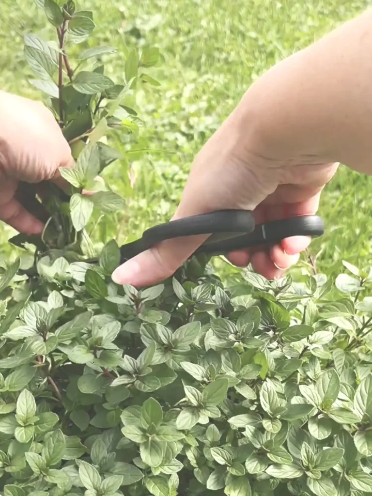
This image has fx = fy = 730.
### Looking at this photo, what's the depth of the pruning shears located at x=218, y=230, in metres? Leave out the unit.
0.445

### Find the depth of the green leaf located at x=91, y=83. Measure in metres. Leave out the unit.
0.449

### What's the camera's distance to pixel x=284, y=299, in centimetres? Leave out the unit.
43.9

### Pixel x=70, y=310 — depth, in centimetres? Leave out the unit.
44.4

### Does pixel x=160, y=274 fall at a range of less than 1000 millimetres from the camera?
Yep.

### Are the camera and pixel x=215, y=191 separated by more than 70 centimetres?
Nope.

